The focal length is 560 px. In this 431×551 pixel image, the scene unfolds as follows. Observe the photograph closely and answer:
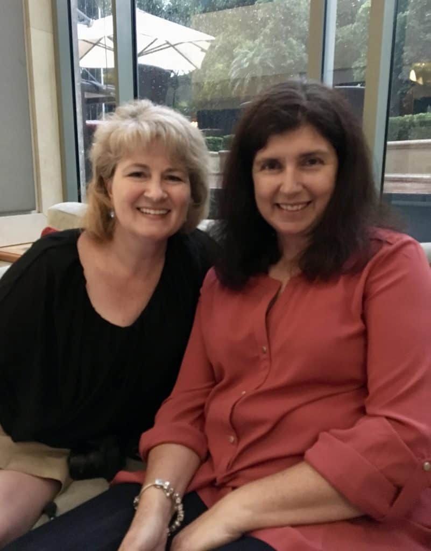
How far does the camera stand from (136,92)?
9.65ft

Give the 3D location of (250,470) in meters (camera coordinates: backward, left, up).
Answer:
(-1.10, -0.07, -0.38)

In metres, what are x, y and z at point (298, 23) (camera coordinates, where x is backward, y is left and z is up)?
(-2.22, -0.33, 1.00)

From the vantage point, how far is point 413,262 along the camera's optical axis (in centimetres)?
103

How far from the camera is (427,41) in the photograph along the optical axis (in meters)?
1.94

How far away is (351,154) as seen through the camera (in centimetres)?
109

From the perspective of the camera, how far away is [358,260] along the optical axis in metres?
1.06

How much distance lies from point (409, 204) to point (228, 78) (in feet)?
3.23

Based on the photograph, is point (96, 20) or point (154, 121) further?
point (96, 20)

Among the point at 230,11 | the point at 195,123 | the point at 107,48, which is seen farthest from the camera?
the point at 107,48

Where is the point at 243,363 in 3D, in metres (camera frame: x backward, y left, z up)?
(-1.15, -0.06, -0.18)

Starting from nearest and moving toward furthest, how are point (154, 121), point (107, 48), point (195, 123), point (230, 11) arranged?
point (154, 121) < point (195, 123) < point (230, 11) < point (107, 48)

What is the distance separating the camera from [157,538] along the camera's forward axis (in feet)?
3.41

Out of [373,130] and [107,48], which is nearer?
[373,130]

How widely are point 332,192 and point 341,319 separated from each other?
0.25 meters

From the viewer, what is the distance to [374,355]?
991 millimetres

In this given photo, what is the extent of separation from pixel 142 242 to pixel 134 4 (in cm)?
192

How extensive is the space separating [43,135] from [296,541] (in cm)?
256

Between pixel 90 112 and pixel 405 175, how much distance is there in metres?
1.83

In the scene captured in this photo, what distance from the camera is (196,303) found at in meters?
1.42

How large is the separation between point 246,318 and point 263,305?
0.05 m

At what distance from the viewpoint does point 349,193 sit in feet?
3.55

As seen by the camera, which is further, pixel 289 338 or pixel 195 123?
pixel 195 123
